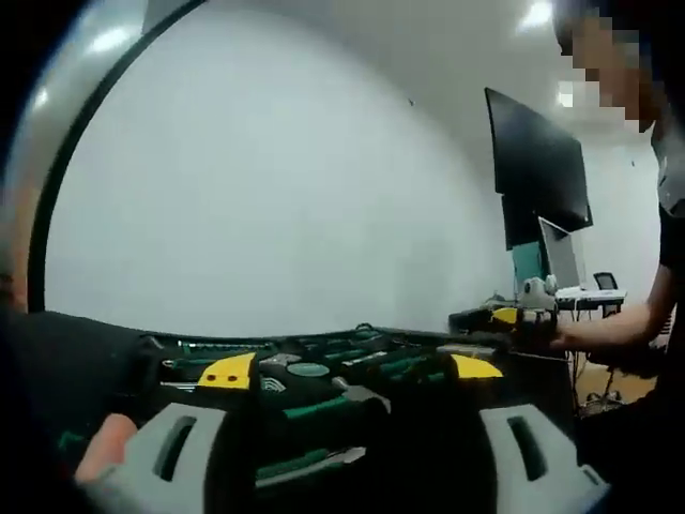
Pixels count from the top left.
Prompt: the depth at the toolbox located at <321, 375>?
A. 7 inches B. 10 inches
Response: B. 10 inches

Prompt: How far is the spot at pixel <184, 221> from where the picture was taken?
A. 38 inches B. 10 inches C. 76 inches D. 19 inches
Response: D. 19 inches

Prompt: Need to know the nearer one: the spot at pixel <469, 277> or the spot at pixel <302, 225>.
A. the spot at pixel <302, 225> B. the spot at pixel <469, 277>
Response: A. the spot at pixel <302, 225>

